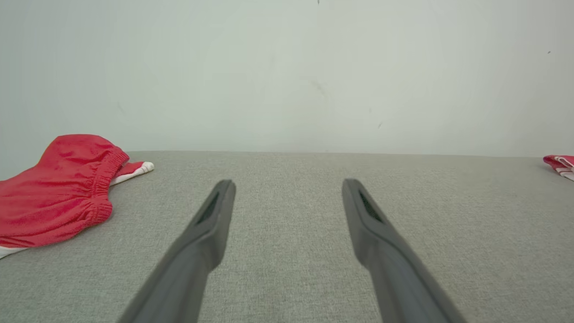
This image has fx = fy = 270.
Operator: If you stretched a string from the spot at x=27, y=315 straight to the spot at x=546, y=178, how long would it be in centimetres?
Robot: 67.8 centimeters.
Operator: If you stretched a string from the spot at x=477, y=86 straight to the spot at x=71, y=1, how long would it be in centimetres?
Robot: 87.0 centimeters.
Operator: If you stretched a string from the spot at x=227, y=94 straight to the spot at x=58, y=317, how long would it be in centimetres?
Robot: 47.3 centimeters.
